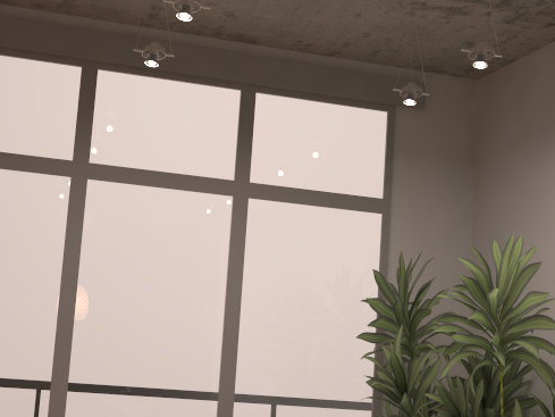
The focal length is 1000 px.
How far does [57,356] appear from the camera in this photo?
5846 millimetres

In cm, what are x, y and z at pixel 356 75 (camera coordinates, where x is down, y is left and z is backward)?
(-87, -52, -664)

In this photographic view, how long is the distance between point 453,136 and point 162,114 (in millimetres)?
2006

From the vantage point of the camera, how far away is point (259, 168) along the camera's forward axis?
21.0ft

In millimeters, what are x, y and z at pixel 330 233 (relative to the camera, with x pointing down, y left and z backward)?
(162, -341, -6481)

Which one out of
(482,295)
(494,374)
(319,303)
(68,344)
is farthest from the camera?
(319,303)

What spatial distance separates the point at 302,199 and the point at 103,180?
1281 mm

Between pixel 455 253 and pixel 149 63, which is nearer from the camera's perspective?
pixel 149 63

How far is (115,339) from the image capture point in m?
5.97

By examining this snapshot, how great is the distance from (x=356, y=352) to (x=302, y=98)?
1.68 metres

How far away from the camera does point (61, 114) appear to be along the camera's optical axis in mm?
6044

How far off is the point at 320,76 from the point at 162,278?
168 cm

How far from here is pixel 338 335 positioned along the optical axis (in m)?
6.41

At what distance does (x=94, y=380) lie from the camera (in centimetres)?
590

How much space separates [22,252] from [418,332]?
2428 millimetres

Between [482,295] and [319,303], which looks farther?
[319,303]

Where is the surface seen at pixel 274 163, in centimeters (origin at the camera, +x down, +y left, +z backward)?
(-29, 2, -643)

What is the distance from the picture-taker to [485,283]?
4.97m

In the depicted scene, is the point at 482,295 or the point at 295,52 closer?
the point at 482,295

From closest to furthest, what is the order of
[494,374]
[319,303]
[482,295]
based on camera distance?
[482,295], [494,374], [319,303]

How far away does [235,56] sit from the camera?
252 inches

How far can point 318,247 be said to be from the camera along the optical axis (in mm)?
6443

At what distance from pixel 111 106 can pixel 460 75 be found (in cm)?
240
